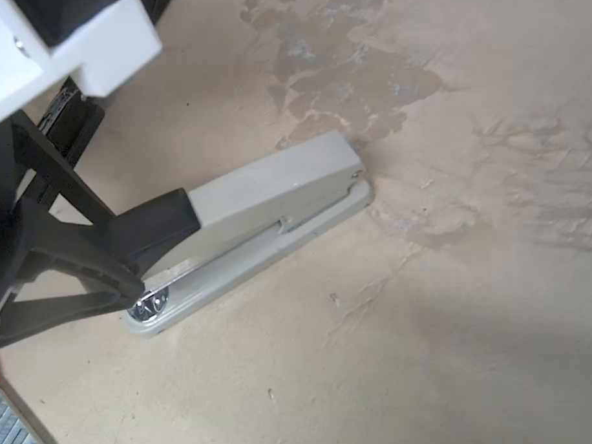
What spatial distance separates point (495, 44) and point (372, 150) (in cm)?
8.1

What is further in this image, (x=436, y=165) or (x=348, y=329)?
(x=436, y=165)

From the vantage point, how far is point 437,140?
0.832 ft

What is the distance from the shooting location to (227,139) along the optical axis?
0.29 metres

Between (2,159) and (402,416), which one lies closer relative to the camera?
(2,159)

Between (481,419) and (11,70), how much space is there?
0.21 metres

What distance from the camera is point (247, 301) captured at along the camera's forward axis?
0.23m

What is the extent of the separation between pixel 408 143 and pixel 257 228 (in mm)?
92

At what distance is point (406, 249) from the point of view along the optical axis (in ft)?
0.76

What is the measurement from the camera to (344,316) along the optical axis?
22.2 centimetres

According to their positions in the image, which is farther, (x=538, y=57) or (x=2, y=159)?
(x=538, y=57)

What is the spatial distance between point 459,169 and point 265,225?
0.319 feet

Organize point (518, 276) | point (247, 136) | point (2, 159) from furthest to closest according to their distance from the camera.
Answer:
point (247, 136) → point (518, 276) → point (2, 159)

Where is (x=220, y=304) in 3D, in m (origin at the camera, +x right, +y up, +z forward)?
(-0.043, -0.042, 0.237)

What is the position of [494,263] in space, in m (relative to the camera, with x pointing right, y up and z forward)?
(0.082, -0.017, 0.221)

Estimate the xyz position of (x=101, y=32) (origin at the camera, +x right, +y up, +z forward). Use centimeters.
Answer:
(-5.8, 5.4, 12.2)

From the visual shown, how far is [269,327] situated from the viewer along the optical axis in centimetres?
22.7

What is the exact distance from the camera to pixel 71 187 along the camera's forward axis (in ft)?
0.61

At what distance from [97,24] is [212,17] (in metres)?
0.24

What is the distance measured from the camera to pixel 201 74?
0.32 metres

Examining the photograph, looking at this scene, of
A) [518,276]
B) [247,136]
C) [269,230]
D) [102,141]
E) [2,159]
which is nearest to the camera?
[2,159]

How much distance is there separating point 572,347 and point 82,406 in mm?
231

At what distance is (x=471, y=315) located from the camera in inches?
8.39
